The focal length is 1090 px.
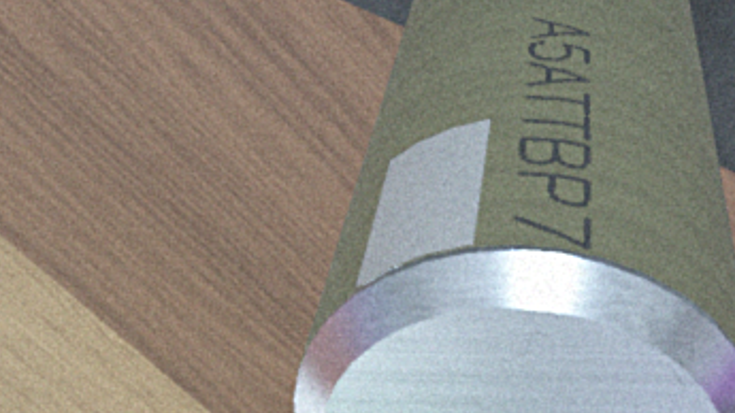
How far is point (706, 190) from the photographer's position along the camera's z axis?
0.438ft

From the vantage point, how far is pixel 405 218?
121mm

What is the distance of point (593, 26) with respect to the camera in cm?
15.1

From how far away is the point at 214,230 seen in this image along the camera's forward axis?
285 millimetres

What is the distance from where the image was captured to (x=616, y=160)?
12.5cm

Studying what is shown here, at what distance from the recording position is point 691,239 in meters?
0.120

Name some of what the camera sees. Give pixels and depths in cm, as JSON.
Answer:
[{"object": "can", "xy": [537, 250], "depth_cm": 10.9}]

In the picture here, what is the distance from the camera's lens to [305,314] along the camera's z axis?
0.297m

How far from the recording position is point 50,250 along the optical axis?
29.9 cm
